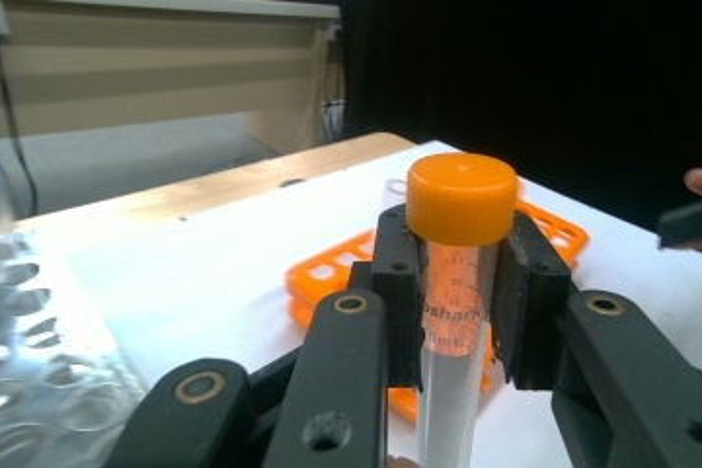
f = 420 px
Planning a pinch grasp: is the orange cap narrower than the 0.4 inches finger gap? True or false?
false
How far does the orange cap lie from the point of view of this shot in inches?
Close to 3 inches.
